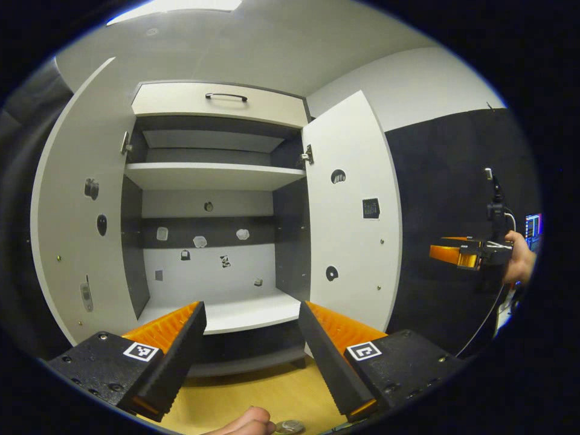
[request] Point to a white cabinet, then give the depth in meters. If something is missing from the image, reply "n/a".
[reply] (x=221, y=176), 0.491 m
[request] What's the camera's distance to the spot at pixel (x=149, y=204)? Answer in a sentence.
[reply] Along the camera's viewing axis, the spot at pixel (x=149, y=204) is 0.520 m out.
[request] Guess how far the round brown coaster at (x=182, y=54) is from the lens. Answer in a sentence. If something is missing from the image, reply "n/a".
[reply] n/a
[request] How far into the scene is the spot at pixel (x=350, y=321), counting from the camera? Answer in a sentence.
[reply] The depth of the spot at pixel (x=350, y=321) is 0.109 m.
